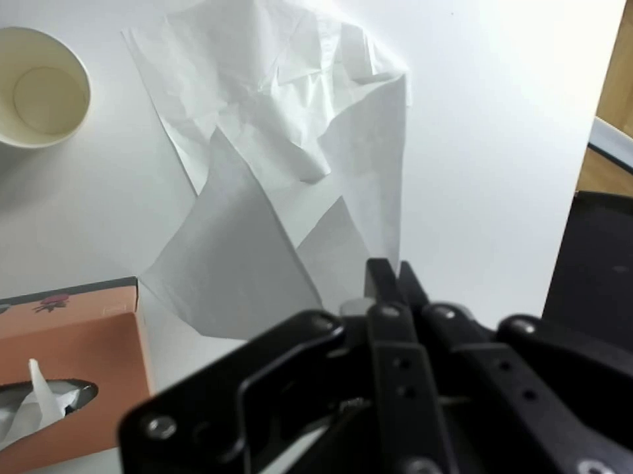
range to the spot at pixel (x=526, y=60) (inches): 24.7
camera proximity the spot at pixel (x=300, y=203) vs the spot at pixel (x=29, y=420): spot at pixel (x=29, y=420)
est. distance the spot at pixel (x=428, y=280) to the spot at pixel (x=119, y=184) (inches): 15.4
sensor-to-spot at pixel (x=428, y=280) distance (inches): 25.0
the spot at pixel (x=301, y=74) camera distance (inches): 20.2
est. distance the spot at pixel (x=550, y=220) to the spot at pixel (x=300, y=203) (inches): 14.6
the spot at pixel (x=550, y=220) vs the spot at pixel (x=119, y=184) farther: spot at pixel (x=550, y=220)
